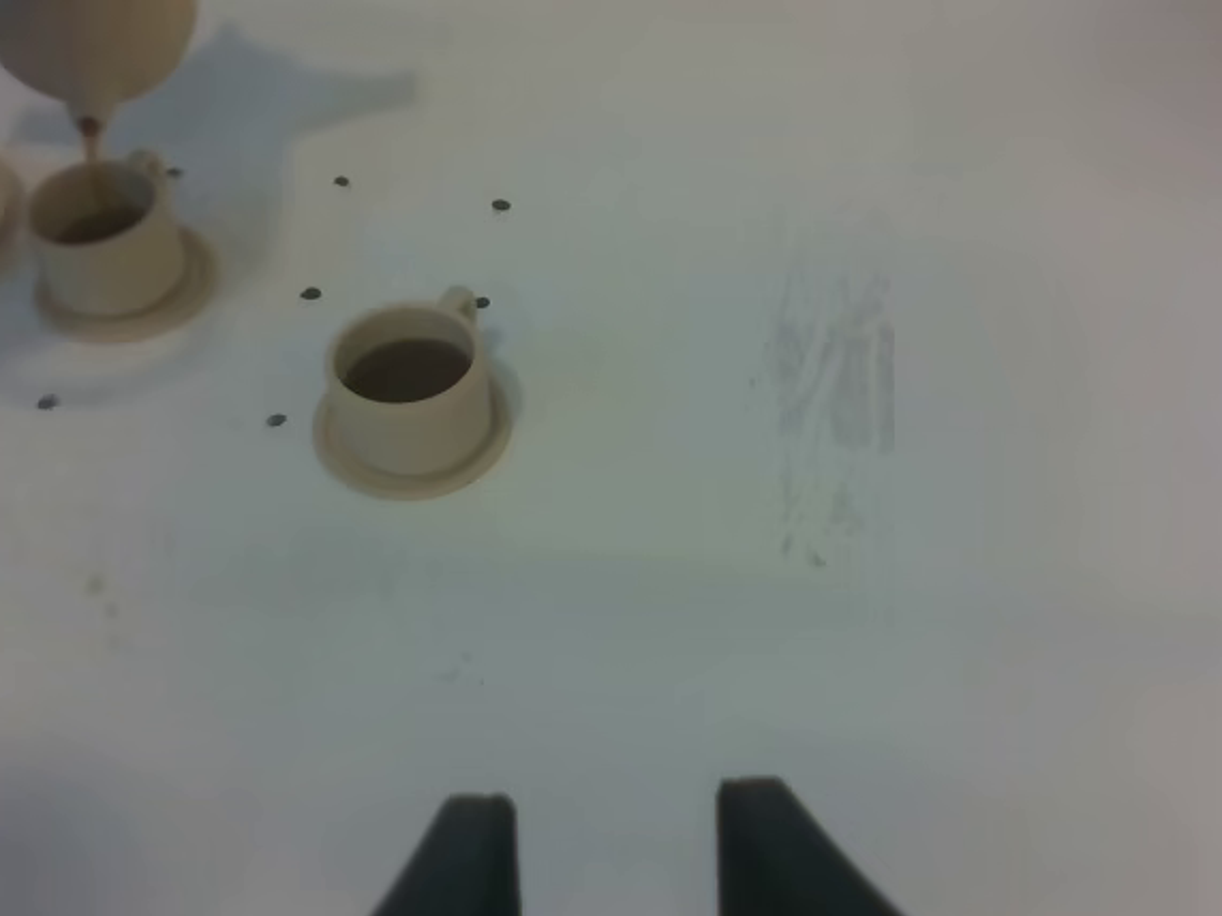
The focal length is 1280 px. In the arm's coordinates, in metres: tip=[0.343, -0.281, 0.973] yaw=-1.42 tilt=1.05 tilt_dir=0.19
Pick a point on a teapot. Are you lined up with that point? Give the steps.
Teapot: at (88, 50)
Going straight down, the gripper lands: below the image
Gap right in the image ~ -0.179 m
Gap up in the image ~ 0.374 m
Image right, in the arm's axes = (cos(yaw), sin(yaw)) = (cos(-1.42), sin(-1.42)) = (0.150, -0.989)
Image up, in the arm's axes = (-sin(yaw), cos(yaw)) = (0.989, 0.150)
Move = gap right * image right + gap up * image up = -0.179 * (0.150, -0.989) + 0.374 * (0.989, 0.150) = (0.343, 0.233) m
Goal = tip + move = (0.343, -0.281) + (0.343, 0.233) = (0.686, -0.048) m
Distance to move = sqrt(0.343**2 + 0.233**2) = 0.415 m
Lined up (within 0.02 m)? 0.415 >= 0.02, so no
